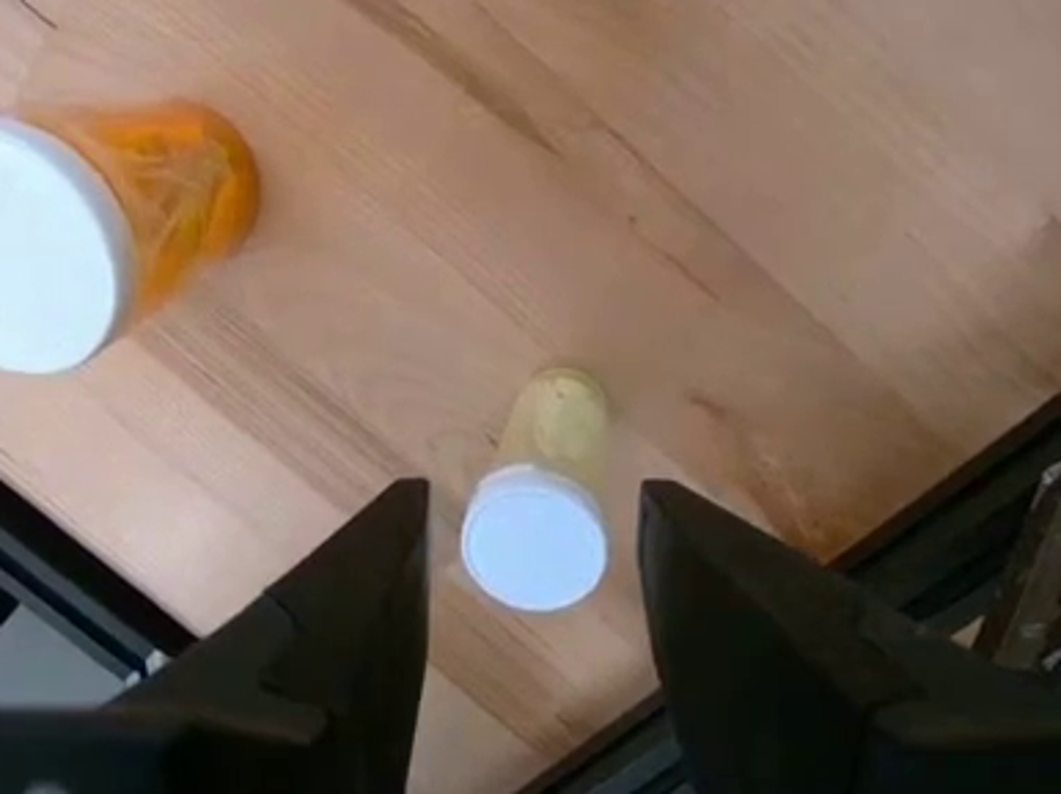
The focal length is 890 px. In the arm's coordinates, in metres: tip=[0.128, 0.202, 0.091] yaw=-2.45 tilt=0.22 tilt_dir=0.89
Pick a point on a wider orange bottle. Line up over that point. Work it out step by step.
Wider orange bottle: pixel (48, 223)
Where the gripper would land: (605, 275)
Error right in the picture ≈ -0.086 m
Error up in the picture ≈ 0.025 m
Picture right, in the arm's axes = (cos(yaw), sin(yaw)) = (cos(-2.45), sin(-2.45)) = (-0.770, -0.638)
Picture up, in the arm's axes = (-sin(yaw), cos(yaw)) = (0.638, -0.770)
Move = error right × picture right + error up × picture up = -0.086 × (-0.770, -0.638) + 0.025 × (0.638, -0.770) = (0.082, 0.036) m
Goal = tip + move = (0.128, 0.202) + (0.082, 0.036) = (0.210, 0.238) m
Distance to move = √(0.082² + 0.036²) = 0.090 m
Already lined up (within 0.02 m)? 0.090 ≥ 0.02, so no
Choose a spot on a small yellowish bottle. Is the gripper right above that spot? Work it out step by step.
Small yellowish bottle: pixel (537, 526)
Where the gripper would land: (605, 275)
Error right in the picture ≈ -0.006 m
Error up in the picture ≈ -0.026 m
Picture right, in the arm's axes = (cos(yaw), sin(yaw)) = (cos(-2.45), sin(-2.45)) = (-0.770, -0.638)
Picture up, in the arm's axes = (-sin(yaw), cos(yaw)) = (0.638, -0.770)
Move = error right × picture right + error up × picture up = -0.006 × (-0.770, -0.638) + (-0.026) × (0.638, -0.770) = (-0.012, 0.024) m
Goal = tip + move = (0.128, 0.202) + (-0.012, 0.024) = (0.116, 0.226) m
Distance to move = √((-0.012)² + 0.024²) = 0.027 m
Lined up (within 0.02 m)? 0.027 ≥ 0.02, so no
